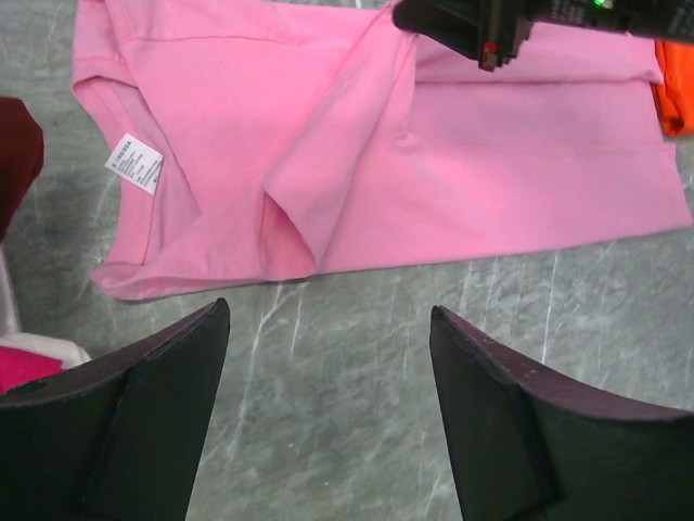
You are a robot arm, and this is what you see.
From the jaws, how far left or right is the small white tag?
155 mm to the left to line up with the small white tag.
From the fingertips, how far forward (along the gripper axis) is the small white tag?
179 mm.
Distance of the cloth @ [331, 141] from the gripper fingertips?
Around 203 mm, I'd say.
